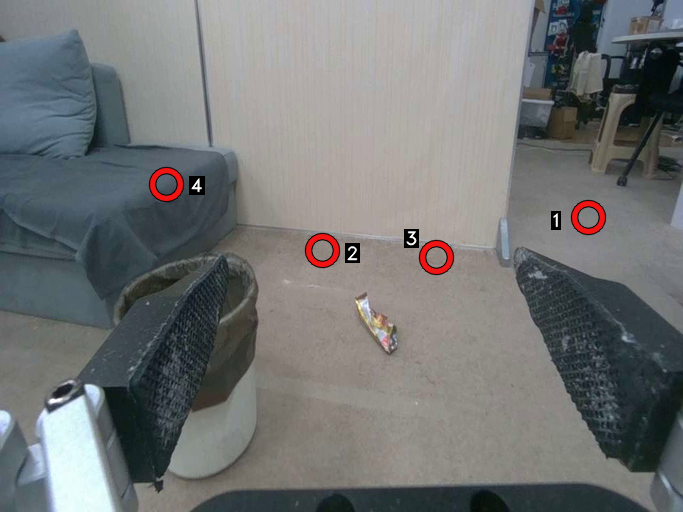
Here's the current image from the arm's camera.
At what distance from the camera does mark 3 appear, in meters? 1.43 meters
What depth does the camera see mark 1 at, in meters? 1.85 meters
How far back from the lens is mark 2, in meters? 1.46 meters
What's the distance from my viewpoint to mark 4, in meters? 1.16 meters
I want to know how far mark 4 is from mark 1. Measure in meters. 2.03 meters
